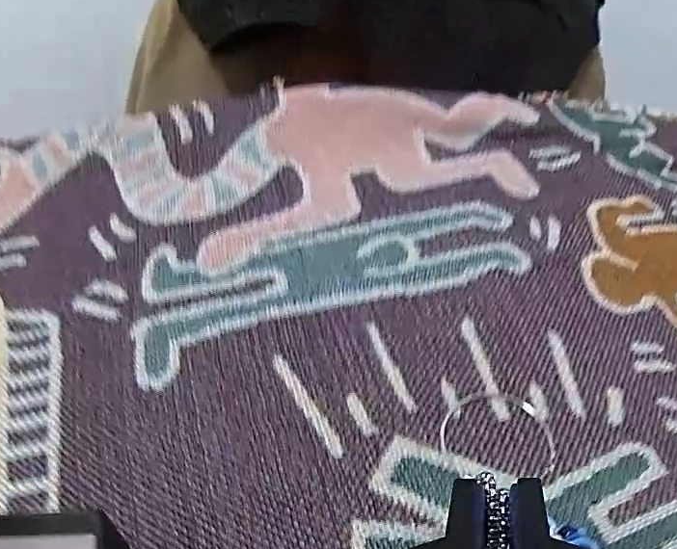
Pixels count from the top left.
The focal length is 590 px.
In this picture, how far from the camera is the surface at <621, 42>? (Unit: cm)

114.8

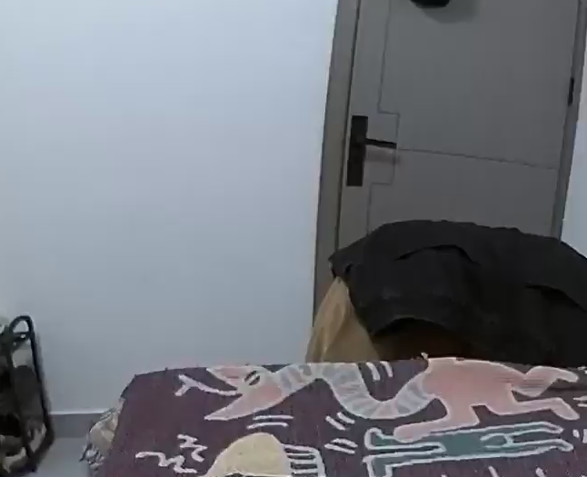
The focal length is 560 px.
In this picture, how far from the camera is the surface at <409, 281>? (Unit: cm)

83.1

